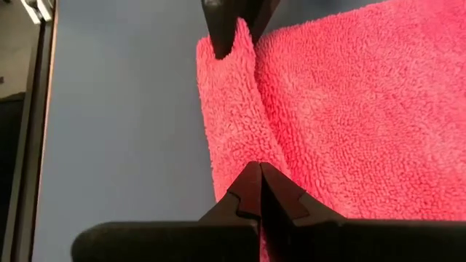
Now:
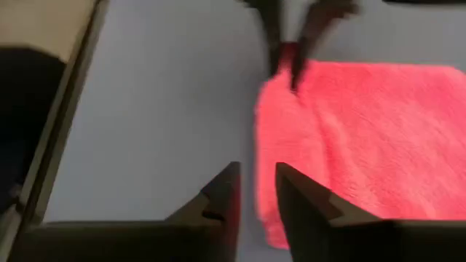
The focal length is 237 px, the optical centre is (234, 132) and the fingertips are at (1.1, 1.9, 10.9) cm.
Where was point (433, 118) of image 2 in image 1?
[451, 53]
